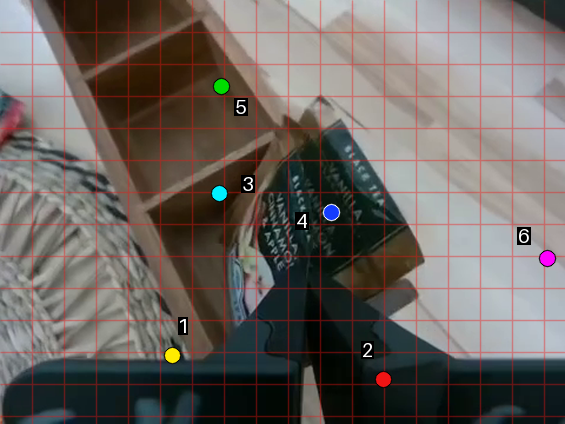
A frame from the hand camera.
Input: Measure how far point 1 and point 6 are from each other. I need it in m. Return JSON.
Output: {"result_m": 0.175}
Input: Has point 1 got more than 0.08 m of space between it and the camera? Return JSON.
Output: {"result": true}
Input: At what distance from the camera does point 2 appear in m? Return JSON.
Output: {"result_m": 0.053}
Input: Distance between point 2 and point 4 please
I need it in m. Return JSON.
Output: {"result_m": 0.073}
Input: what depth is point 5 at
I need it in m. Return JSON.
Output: {"result_m": 0.214}
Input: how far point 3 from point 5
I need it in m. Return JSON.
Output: {"result_m": 0.077}
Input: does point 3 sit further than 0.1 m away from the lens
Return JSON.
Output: {"result": true}
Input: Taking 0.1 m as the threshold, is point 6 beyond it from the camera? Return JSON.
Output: {"result": true}
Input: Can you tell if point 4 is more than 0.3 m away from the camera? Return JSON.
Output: {"result": false}
